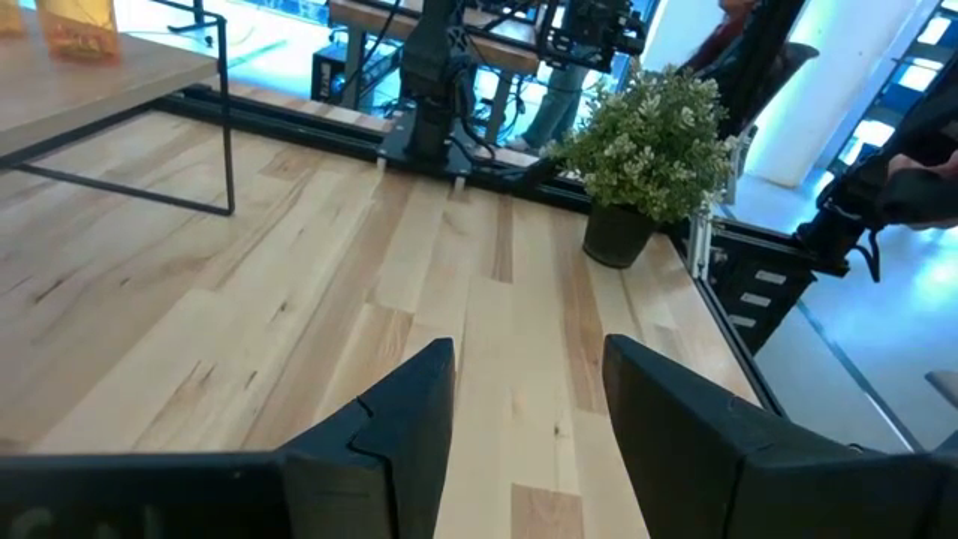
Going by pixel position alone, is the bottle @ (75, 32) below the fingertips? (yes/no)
no

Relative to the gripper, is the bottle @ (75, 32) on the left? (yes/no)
yes

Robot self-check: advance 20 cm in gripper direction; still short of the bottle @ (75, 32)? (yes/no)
yes

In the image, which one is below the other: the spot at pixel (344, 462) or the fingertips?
the spot at pixel (344, 462)

